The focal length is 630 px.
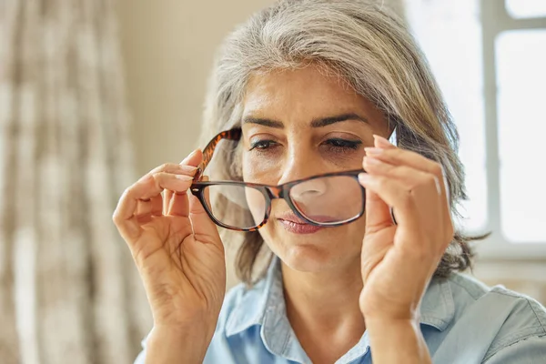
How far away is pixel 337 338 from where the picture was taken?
142 centimetres

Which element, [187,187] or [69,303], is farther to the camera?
[69,303]

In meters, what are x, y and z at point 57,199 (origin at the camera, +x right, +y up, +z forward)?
(-0.81, -0.07, 2.39)

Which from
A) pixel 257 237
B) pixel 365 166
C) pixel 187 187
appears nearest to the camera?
pixel 365 166

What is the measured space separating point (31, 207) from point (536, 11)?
8.33 ft

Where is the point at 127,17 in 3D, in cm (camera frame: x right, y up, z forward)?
(-66, 74, 287)

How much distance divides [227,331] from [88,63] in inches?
57.4

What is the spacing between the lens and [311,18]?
130 centimetres

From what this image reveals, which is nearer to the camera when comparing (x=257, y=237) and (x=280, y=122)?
(x=280, y=122)

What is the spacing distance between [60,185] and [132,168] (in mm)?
322

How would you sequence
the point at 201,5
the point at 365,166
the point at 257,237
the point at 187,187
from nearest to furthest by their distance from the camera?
the point at 365,166
the point at 187,187
the point at 257,237
the point at 201,5

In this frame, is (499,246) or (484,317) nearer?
(484,317)

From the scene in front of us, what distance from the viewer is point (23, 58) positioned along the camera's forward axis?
237 cm

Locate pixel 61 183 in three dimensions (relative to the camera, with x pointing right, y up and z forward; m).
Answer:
(-0.80, -0.01, 2.39)

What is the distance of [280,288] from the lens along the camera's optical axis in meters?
1.54

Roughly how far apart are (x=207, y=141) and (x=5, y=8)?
4.03 ft

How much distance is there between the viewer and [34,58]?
2.38 meters

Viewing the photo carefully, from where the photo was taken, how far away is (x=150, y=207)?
1.29 m

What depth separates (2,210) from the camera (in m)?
2.31

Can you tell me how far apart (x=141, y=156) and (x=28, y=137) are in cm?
63

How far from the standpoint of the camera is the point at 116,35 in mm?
2637

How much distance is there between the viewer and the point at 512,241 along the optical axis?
320 centimetres

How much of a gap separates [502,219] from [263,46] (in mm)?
2269
